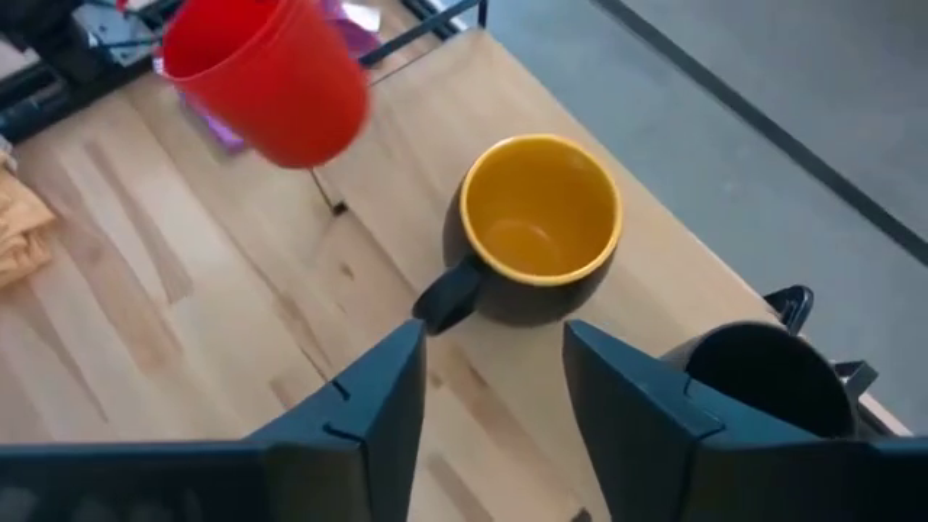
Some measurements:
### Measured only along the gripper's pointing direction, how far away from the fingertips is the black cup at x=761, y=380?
Roughly 9.1cm

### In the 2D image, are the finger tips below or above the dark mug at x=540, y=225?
Below

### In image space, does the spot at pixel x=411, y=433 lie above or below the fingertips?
Below

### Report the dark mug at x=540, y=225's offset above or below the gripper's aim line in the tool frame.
Down 4.0cm

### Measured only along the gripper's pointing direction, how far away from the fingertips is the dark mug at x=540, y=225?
Roughly 23.3cm

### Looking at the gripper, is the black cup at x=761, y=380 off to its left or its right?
Right

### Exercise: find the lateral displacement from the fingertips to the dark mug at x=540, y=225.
Right 4.4cm

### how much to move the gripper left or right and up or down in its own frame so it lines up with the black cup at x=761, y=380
Right 13.0cm, down 7.4cm

